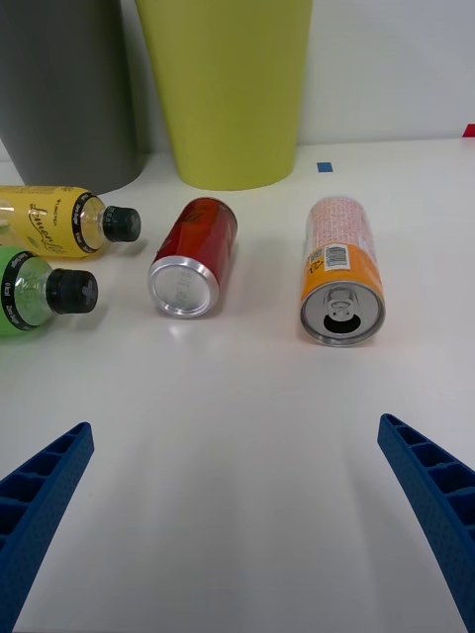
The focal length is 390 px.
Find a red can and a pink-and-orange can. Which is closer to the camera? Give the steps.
Red can: pixel (193, 255), depth ≈ 25.9 cm
Pink-and-orange can: pixel (339, 273), depth ≈ 23.0 cm
Comparison: 23.0 < 25.9
Answer: pink-and-orange can
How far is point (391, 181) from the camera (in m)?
0.471
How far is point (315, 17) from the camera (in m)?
0.494
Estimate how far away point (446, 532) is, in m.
0.095
